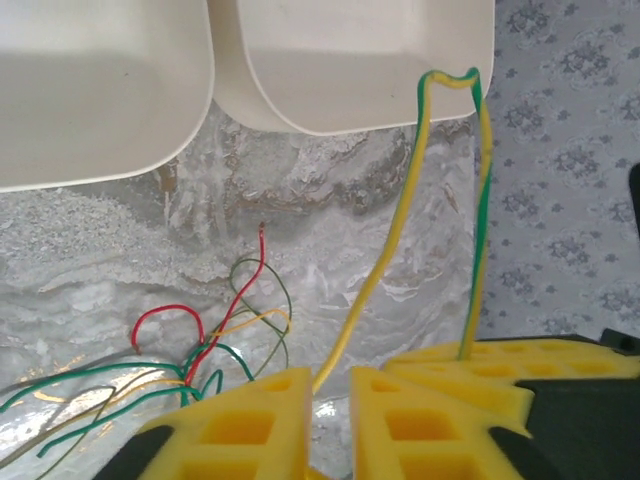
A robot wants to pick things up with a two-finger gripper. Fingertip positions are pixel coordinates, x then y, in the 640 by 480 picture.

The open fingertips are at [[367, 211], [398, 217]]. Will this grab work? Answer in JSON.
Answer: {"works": false, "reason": "off_balance"}

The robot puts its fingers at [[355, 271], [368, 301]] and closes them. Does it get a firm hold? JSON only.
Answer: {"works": true}

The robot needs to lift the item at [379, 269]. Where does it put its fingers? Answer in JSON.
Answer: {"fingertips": [[355, 252], [375, 302]]}

